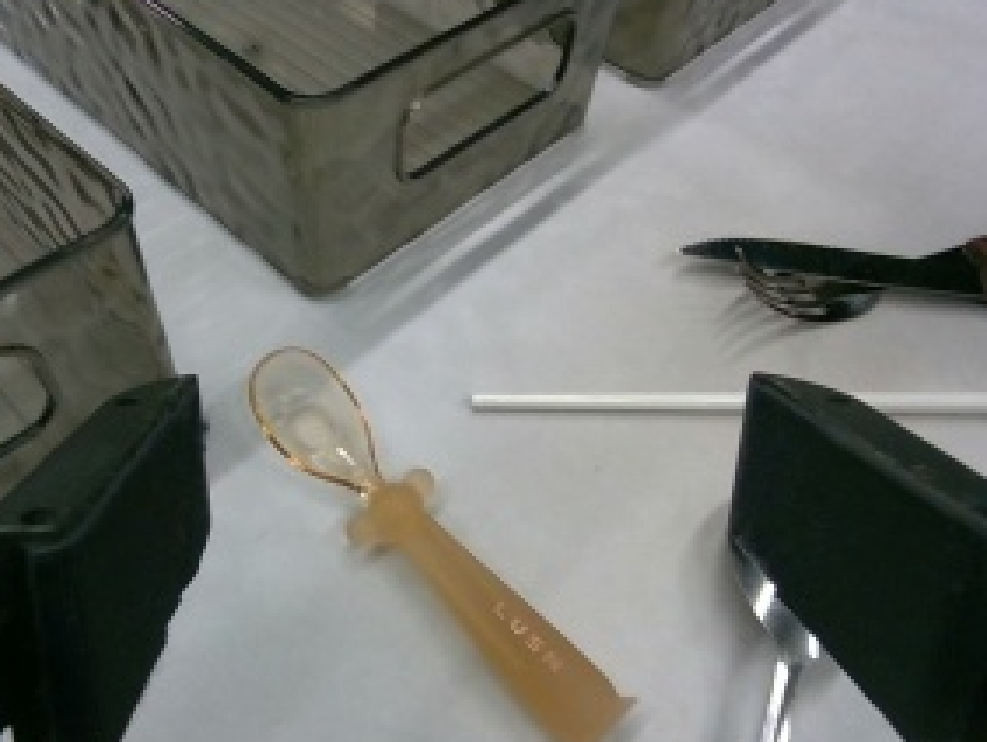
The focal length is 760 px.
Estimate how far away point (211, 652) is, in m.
0.18
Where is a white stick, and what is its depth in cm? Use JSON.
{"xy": [981, 404], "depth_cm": 23.6}
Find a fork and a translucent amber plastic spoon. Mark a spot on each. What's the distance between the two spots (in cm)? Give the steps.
Fork: pixel (813, 299), depth: about 25.9 cm
Translucent amber plastic spoon: pixel (302, 400), depth: about 22.7 cm
Difference across the image: about 17.3 cm
Depth difference = 25.9 - 22.7 = 3.2 cm
Total distance = sqrt(difference across the image^2 + depth difference^2) = sqrt(17.3^2 + 3.2^2) = 17.6 cm
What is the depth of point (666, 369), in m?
0.24
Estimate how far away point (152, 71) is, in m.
0.24
